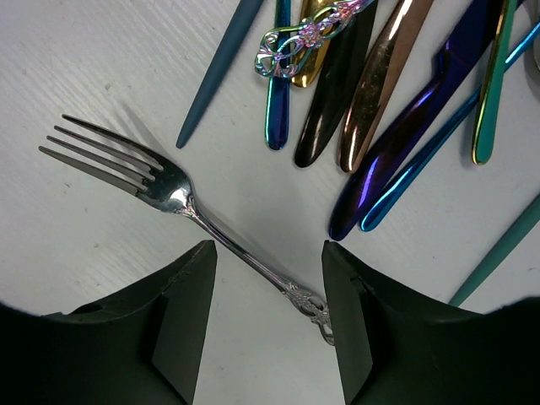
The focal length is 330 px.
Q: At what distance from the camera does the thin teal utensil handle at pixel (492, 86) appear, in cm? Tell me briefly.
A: Approximately 15.3cm.
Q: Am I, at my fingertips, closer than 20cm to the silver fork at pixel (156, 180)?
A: Yep
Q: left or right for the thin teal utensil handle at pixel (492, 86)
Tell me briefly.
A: right
